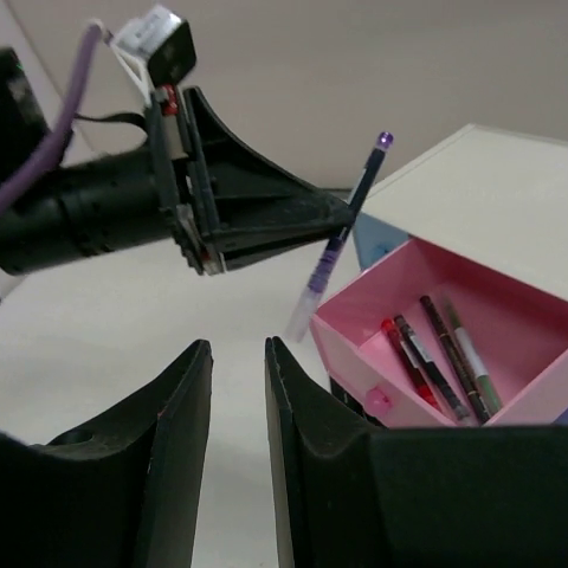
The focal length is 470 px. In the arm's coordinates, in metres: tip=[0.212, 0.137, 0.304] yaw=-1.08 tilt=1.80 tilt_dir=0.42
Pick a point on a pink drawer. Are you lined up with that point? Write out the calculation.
Pink drawer: at (537, 342)
Spot straight below the gripper: below the image
Gap right in the image: about 0.165 m
Gap up in the image: about 0.146 m
Image right, in the arm's axes = (cos(yaw), sin(yaw)) = (cos(-1.08), sin(-1.08)) = (0.471, -0.882)
Image up, in the arm's axes = (-sin(yaw), cos(yaw)) = (0.882, 0.471)
Move = gap right * image right + gap up * image up = 0.165 * (0.471, -0.882) + 0.146 * (0.882, 0.471) = (0.206, -0.077) m
Target = tip + move = (0.212, 0.137) + (0.206, -0.077) = (0.418, 0.060) m
Length of the move = sqrt(0.206^2 + (-0.077)^2) = 0.220 m
Lined up (within 0.02 m)? 0.220 >= 0.02, so no
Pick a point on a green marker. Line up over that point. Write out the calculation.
Green marker: at (471, 357)
Spot straight below the gripper: below the image
Gap right in the image: about 0.115 m
Gap up in the image: about 0.138 m
Image right, in the arm's axes = (cos(yaw), sin(yaw)) = (cos(-1.08), sin(-1.08)) = (0.471, -0.882)
Image up, in the arm's axes = (-sin(yaw), cos(yaw)) = (0.882, 0.471)
Move = gap right * image right + gap up * image up = 0.115 * (0.471, -0.882) + 0.138 * (0.882, 0.471) = (0.176, -0.036) m
Target = tip + move = (0.212, 0.137) + (0.176, -0.036) = (0.388, 0.101) m
Length of the move = sqrt(0.176^2 + (-0.036)^2) = 0.180 m
Already lined up (within 0.02 m)? 0.180 >= 0.02, so no
